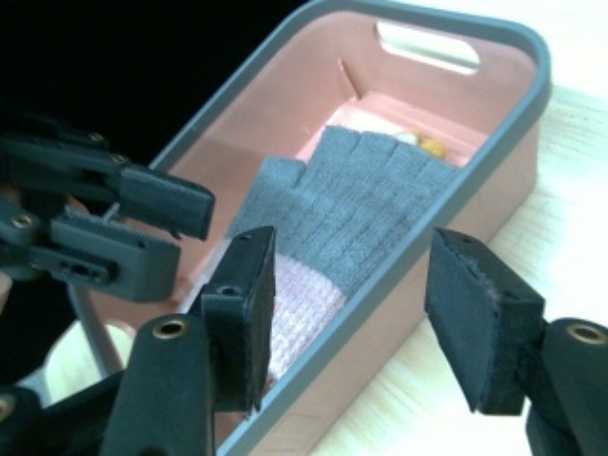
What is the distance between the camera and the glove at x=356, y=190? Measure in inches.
Approximately 9.1 inches
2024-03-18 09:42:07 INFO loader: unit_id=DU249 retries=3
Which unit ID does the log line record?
DU249
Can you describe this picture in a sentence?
Black gripper fingers are held around the side of a pink plastic bin with a grey rim, which holds a grey and pale pink knitted glove and a few small white and yellow items on a light wooden surface.
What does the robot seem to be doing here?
Probably gripping or moving the bin
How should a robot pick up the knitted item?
Pinch a fold of the soft fabric gently and lift it slowly so it doesn't snag.
